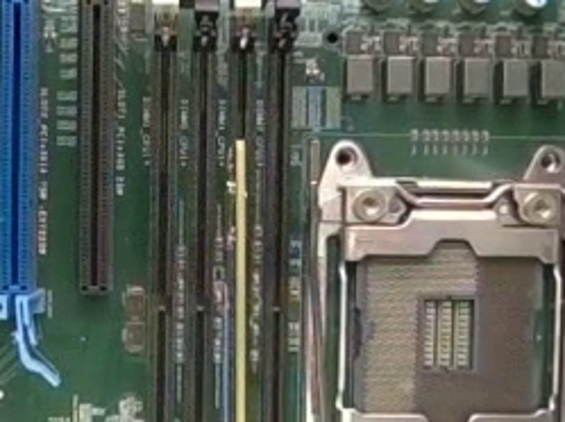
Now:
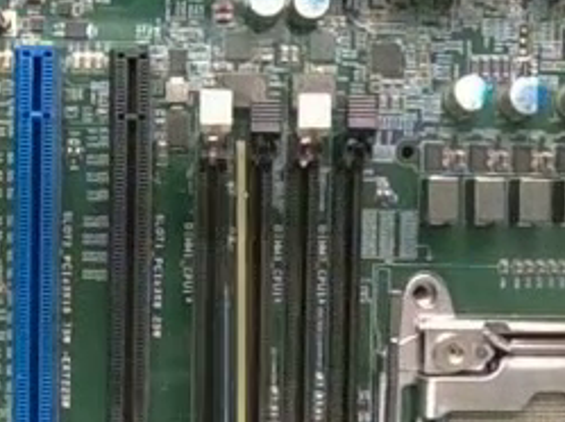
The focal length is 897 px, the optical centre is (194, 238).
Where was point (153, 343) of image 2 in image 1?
[116, 200]
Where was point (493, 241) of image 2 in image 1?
[405, 114]
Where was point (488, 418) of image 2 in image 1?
[401, 262]
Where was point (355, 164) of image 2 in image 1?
[286, 45]
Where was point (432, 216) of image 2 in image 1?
[351, 91]
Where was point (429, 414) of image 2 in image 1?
[350, 257]
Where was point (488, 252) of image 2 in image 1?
[401, 123]
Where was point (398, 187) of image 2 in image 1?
[324, 67]
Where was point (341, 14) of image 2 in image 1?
out of view
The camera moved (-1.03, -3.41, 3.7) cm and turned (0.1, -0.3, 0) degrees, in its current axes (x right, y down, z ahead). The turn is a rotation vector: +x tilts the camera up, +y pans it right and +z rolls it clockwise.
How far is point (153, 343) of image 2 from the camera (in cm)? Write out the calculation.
Same point in image 1: (116, 200)
Lens distortion: small
Without the rotation = (116, 200) rotated by (-0.1, 0.3, 0) degrees = (121, 202)
Parallax in y = 202 - 343 = -141 px
Pixels from centre = 202 - 238 = -36 px
Depth = (focal length · move down - pixels from centre · move ahead) / parallax = (897 · (-3.41) - (-36) · 3.7) / (-141) = (-3058.77 - (-133.2)) / (-141) = -2925.57 / (-141) = 20.7 cm
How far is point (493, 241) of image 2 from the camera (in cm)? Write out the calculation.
Same point in image 1: (405, 114)
Lens distortion: small
Without the rotation = (405, 114) rotated by (-0.1, 0.3, 0) degrees = (410, 115)
Parallax in y = 115 - 241 = -126 px
Pixels from centre = 115 - 238 = -123 px
Depth = (focal length · move down - pixels from centre · move ahead) / parallax = (897 · (-3.41) - (-123) · 3.7) / (-126) = (-3058.77 - (-455.1)) / (-126) = -2603.67 / (-126) = 20.7 cm
